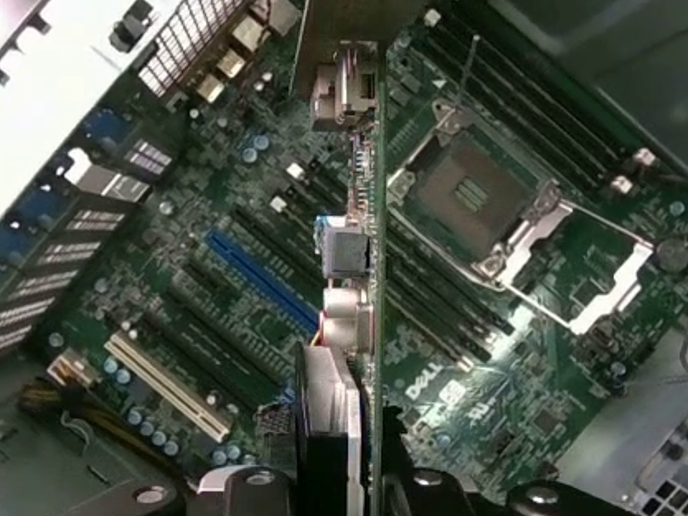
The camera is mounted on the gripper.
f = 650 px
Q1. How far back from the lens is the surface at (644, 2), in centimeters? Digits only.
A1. 29.4

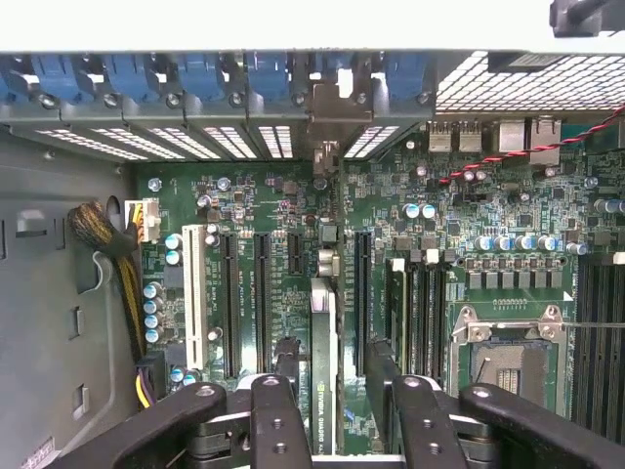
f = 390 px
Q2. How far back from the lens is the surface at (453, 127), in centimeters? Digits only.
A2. 22.2

